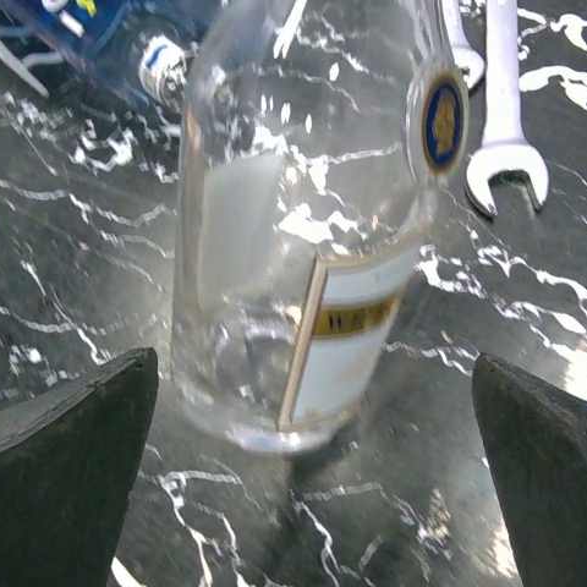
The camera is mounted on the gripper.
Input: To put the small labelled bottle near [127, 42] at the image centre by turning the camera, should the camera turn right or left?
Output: left
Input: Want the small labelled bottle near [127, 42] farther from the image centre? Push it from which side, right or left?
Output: right
